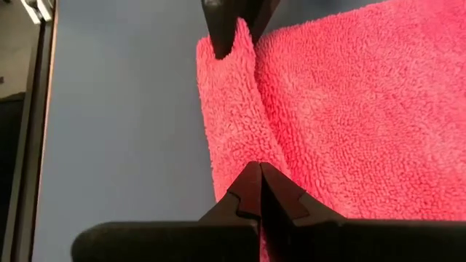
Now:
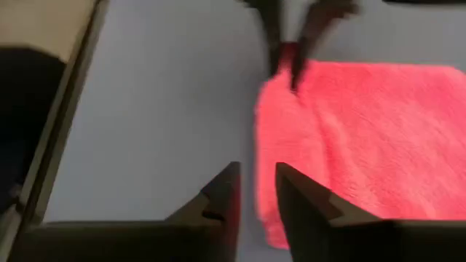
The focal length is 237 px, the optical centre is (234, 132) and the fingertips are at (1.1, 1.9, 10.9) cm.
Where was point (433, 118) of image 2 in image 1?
[451, 53]
